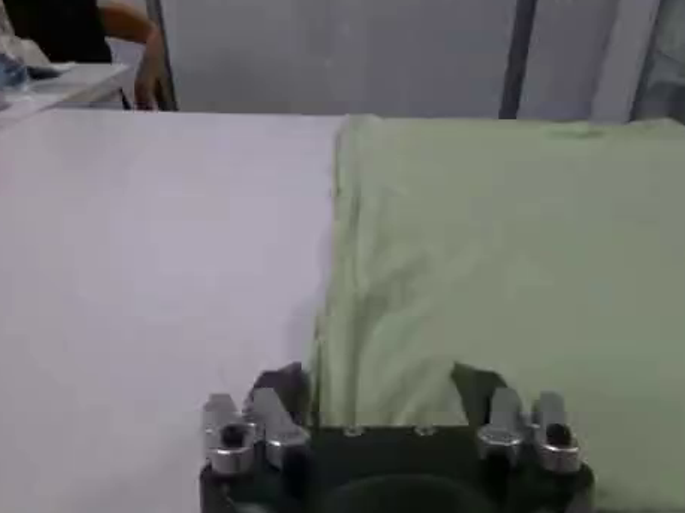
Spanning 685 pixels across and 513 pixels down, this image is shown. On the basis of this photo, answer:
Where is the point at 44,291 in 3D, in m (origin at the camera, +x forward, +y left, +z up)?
(0.291, 0.176, -0.021)

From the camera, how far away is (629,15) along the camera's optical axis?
4.900 ft

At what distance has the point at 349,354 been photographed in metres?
0.236

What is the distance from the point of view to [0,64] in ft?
2.206

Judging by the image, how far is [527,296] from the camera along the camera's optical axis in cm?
27.7

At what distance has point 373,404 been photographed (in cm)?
21.3

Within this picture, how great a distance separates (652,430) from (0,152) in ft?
1.860

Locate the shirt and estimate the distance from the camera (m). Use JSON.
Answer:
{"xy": [543, 249], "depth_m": 0.318}

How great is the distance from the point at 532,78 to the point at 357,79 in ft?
1.998

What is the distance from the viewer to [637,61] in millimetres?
1428

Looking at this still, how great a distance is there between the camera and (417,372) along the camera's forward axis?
229 millimetres

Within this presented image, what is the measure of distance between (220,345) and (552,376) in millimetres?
162

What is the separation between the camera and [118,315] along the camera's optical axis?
0.893 ft

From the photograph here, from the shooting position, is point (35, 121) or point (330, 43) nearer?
point (35, 121)

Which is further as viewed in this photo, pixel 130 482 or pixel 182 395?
pixel 182 395

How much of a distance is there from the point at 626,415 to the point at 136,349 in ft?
0.754

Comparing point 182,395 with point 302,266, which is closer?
point 182,395

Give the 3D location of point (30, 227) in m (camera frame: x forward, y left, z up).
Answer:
(0.356, 0.224, 0.021)
